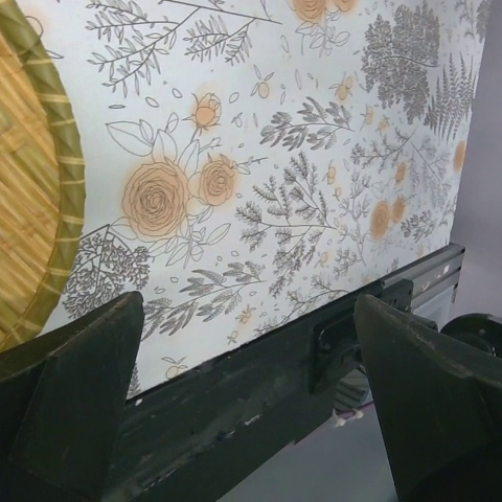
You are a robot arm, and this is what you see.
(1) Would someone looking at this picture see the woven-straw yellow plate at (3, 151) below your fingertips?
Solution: No.
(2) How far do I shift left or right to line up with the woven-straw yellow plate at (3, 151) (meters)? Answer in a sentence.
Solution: Lining my fingers up with the woven-straw yellow plate at (3, 151) takes a sideways move of 0.085 m to the left.
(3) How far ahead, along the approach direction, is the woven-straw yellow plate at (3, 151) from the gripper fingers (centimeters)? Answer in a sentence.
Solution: The gripper's remaining advance to be level with the woven-straw yellow plate at (3, 151) is 3.5 cm.
